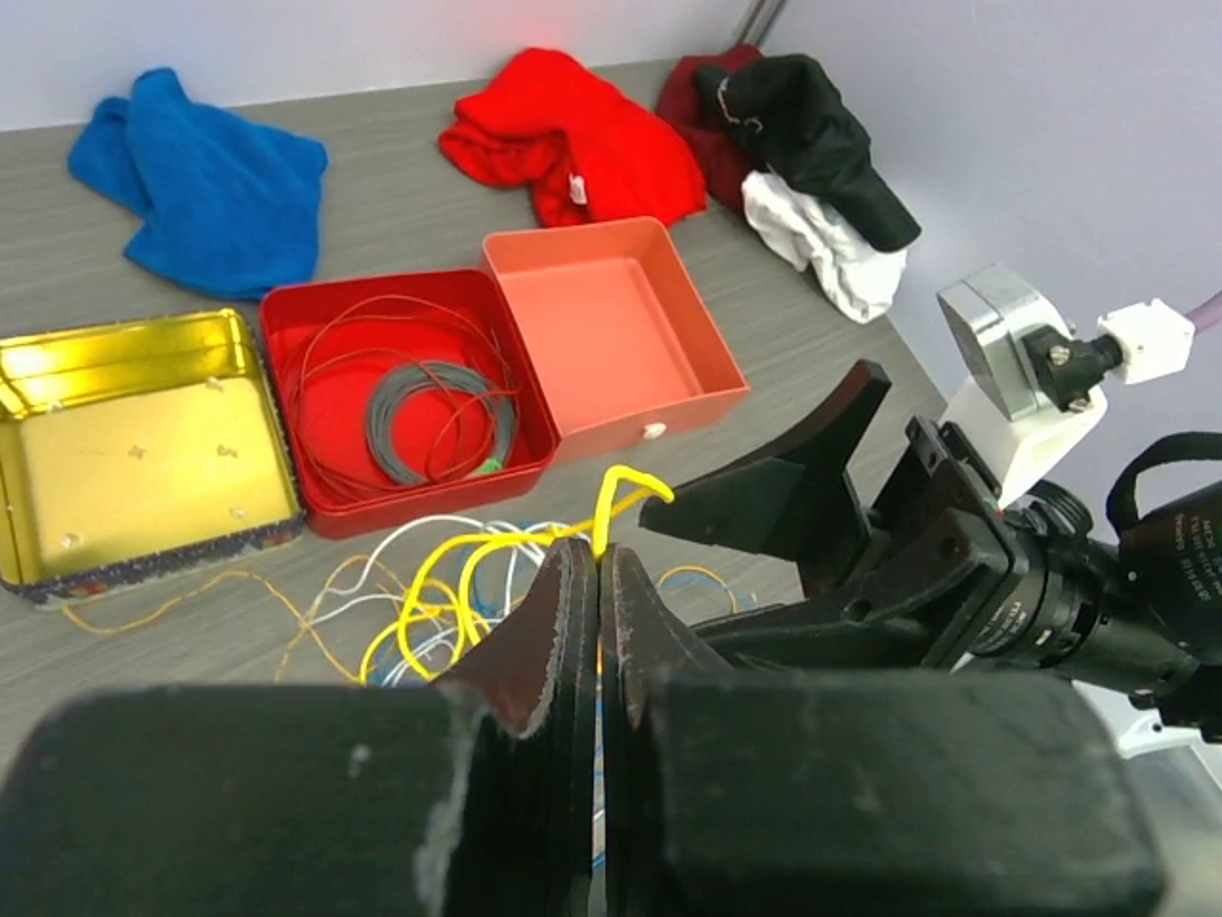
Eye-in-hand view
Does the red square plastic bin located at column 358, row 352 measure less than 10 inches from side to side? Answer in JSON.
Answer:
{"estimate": true}
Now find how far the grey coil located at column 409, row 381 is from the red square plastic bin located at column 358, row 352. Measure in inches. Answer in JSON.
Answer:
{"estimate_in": 1.9}
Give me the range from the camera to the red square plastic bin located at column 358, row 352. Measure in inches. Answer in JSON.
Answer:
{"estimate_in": 23.9}
